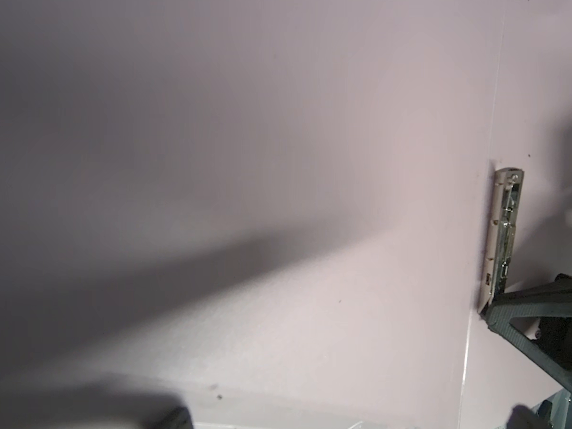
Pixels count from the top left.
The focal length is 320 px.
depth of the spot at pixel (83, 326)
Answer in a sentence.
In camera coordinates, the spot at pixel (83, 326) has a depth of 8.4 cm.
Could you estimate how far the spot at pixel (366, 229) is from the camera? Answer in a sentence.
The image puts the spot at pixel (366, 229) at a depth of 12.7 cm.
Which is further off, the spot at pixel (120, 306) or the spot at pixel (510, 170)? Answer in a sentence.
Out of the spot at pixel (120, 306) and the spot at pixel (510, 170), the one further from the camera is the spot at pixel (510, 170).
